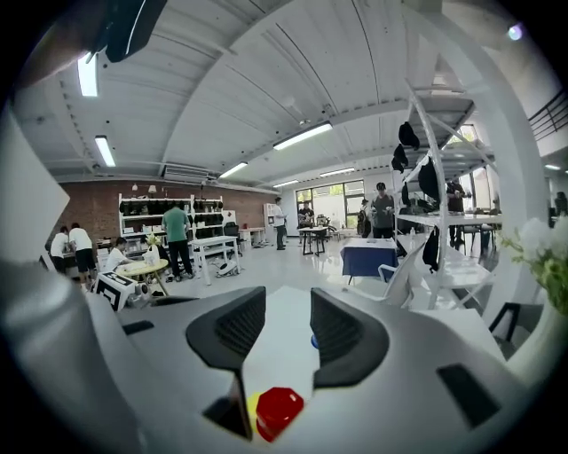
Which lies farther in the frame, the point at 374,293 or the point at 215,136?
the point at 215,136

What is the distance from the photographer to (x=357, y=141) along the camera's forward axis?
2.898 meters

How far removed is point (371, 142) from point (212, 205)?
16.616 ft

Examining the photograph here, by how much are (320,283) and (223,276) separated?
1.955 metres

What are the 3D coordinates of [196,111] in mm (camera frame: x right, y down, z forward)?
(-1482, -1794, 1513)

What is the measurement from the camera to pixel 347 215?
4769mm

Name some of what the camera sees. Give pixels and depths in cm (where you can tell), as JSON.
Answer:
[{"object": "red cup", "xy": [279, 413]}, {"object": "hall", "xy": [177, 235], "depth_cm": 219.6}]

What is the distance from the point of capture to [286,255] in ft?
12.549

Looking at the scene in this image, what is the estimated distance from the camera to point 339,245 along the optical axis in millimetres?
4533

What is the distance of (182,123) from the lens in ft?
5.469

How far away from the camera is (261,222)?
230.57 inches

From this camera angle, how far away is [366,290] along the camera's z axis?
1.020 m

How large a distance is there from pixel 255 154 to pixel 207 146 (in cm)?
119.6

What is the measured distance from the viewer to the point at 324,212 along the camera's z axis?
16.405 feet

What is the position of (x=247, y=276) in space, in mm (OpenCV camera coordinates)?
(-843, 1079, 2532)

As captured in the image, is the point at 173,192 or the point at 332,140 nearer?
the point at 332,140

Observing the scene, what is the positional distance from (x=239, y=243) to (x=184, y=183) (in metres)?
2.720
